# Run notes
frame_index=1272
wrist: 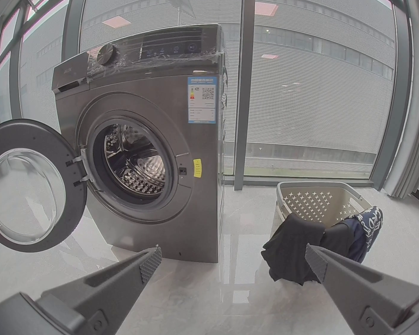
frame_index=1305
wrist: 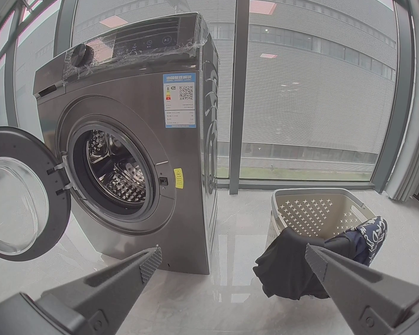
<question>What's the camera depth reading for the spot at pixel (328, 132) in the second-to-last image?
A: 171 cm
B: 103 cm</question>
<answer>B</answer>
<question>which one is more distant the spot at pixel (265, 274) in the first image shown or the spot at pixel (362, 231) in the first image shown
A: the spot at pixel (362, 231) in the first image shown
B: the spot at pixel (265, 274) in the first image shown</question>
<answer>B</answer>
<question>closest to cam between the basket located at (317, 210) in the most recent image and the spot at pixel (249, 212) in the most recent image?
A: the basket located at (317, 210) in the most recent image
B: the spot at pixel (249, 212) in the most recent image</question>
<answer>A</answer>
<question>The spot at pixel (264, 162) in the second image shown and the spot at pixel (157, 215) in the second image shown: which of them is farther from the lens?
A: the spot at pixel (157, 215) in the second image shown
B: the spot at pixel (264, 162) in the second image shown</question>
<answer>B</answer>
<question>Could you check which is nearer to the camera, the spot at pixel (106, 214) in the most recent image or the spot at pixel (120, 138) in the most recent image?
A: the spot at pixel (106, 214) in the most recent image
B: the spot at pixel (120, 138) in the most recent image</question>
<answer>B</answer>
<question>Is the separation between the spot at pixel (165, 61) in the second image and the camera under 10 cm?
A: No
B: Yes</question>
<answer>A</answer>
